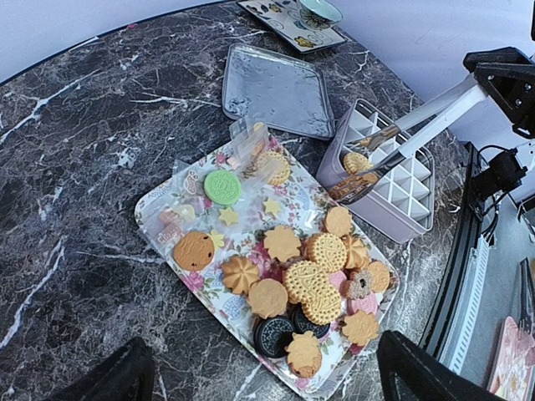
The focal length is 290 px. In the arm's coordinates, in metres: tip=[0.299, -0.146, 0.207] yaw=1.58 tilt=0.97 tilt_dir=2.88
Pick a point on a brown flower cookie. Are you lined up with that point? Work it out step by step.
Brown flower cookie: pixel (194, 251)
Going straight down, the gripper lands at: (195, 346)
Offset right in the image ≈ -0.008 m
Offset up in the image ≈ 0.096 m
Image right, in the arm's axes = (cos(yaw), sin(yaw)) = (cos(1.58), sin(1.58)) = (-0.009, 1.000)
Image up, in the arm's axes = (-sin(yaw), cos(yaw)) = (-1.000, -0.009)
Move = offset right × image right + offset up × image up = -0.008 × (-0.009, 1.000) + 0.096 × (-1.000, -0.009) = (-0.096, -0.009) m
New position = tip + move = (0.299, -0.146) + (-0.096, -0.009) = (0.203, -0.155) m
Length of the move = √((-0.096)² + (-0.009)²) = 0.096 m
Lined up (within 0.02 m)? 0.096 ≥ 0.02, so no
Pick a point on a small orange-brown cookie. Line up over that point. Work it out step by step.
Small orange-brown cookie: pixel (303, 358)
Going straight down, the gripper lands at: (195, 346)
Offset right in the image ≈ 0.106 m
Offset up in the image ≈ -0.013 m
Image right, in the arm's axes = (cos(yaw), sin(yaw)) = (cos(1.58), sin(1.58)) = (-0.009, 1.000)
Image up, in the arm's axes = (-sin(yaw), cos(yaw)) = (-1.000, -0.009)
Move = offset right × image right + offset up × image up = 0.106 × (-0.009, 1.000) + (-0.013) × (-1.000, -0.009) = (0.012, 0.106) m
New position = tip + move = (0.299, -0.146) + (0.012, 0.106) = (0.311, -0.040) m
Length of the move = √(0.012² + 0.106²) = 0.107 m
Lined up already (within 0.02 m)? 0.107 ≥ 0.02, so no
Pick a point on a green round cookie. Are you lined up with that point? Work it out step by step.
Green round cookie: pixel (221, 184)
Going straight down, the gripper lands at: (195, 346)
Offset right in the image ≈ 0.016 m
Offset up in the image ≈ 0.179 m
Image right, in the arm's axes = (cos(yaw), sin(yaw)) = (cos(1.58), sin(1.58)) = (-0.009, 1.000)
Image up, in the arm's axes = (-sin(yaw), cos(yaw)) = (-1.000, -0.009)
Move = offset right × image right + offset up × image up = 0.016 × (-0.009, 1.000) + 0.179 × (-1.000, -0.009) = (-0.179, 0.014) m
New position = tip + move = (0.299, -0.146) + (-0.179, 0.014) = (0.120, -0.132) m
Length of the move = √((-0.179)² + 0.014²) = 0.180 m
Lined up (within 0.02 m)? 0.180 ≥ 0.02, so no
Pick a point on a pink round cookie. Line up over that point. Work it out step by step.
Pink round cookie: pixel (366, 304)
Going straight down, the gripper lands at: (195, 346)
Offset right in the image ≈ 0.203 m
Offset up in the image ≈ 0.046 m
Image right, in the arm's axes = (cos(yaw), sin(yaw)) = (cos(1.58), sin(1.58)) = (-0.009, 1.000)
Image up, in the arm's axes = (-sin(yaw), cos(yaw)) = (-1.000, -0.009)
Move = offset right × image right + offset up × image up = 0.203 × (-0.009, 1.000) + 0.046 × (-1.000, -0.009) = (-0.048, 0.203) m
New position = tip + move = (0.299, -0.146) + (-0.048, 0.203) = (0.251, 0.057) m
Length of the move = √((-0.048)² + 0.203²) = 0.209 m
Lined up already (within 0.02 m)? 0.209 ≥ 0.02, so no
